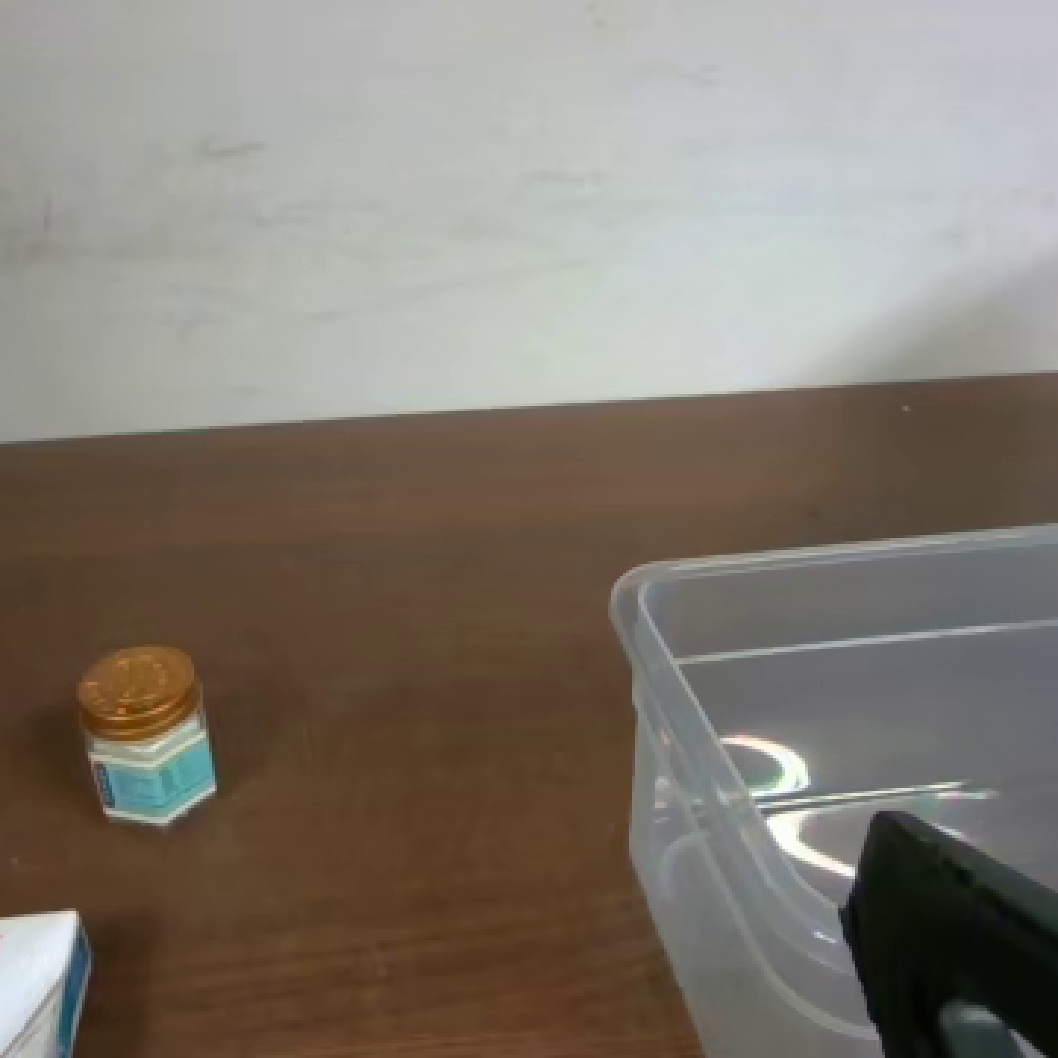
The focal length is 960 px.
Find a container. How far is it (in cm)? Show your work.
Location: (139, 692)
Edges: (132, 647), (159, 824)
Size in the image = sqrt((159 - 132)**2 + (824 - 647)**2) = 179 px
True size ~ 6.0 cm
Distance from the camera = focal length * true size / size in the image = 960 * 6.0 / 179 = 32.2 cm
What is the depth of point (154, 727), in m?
0.304
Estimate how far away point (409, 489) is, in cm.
53.8
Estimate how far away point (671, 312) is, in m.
0.614
